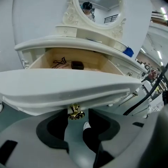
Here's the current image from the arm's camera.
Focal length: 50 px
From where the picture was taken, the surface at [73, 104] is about three inches away.
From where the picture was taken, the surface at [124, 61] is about ten inches away.
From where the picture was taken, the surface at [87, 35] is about sixteen inches away.
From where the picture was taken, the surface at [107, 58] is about ten inches away.
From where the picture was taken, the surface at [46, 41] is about five inches away.
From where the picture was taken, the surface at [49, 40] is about five inches away.
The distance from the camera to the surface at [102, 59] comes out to eleven inches.
